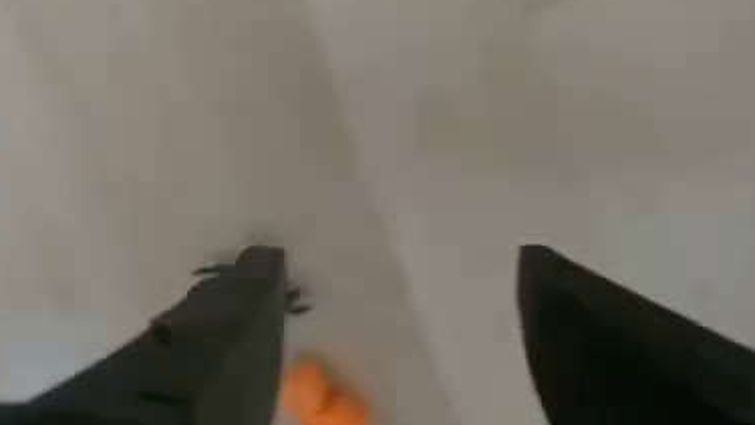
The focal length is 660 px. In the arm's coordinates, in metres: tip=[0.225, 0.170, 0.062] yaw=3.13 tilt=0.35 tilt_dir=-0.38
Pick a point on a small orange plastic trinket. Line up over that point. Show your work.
Small orange plastic trinket: at (331, 413)
Where the gripper would land: (445, 195)
Error right in the picture ≈ -0.025 m
Error up in the picture ≈ -0.058 m
Picture right, in the arm's axes = (cos(yaw), sin(yaw)) = (cos(3.13), sin(3.13)) = (-1.000, 0.012)
Picture up, in the arm's axes = (-sin(yaw), cos(yaw)) = (-0.012, -1.000)
Move = error right × picture right + error up × picture up = -0.025 × (-1.000, 0.012) + (-0.058) × (-0.012, -1.000) = (0.026, 0.058) m
New position = tip + move = (0.225, 0.170) + (0.026, 0.058) = (0.251, 0.228) m
Length of the move = √(0.026² + 0.058²) = 0.064 m
Lined up before moving (within 0.02 m)? 0.064 ≥ 0.02, so no
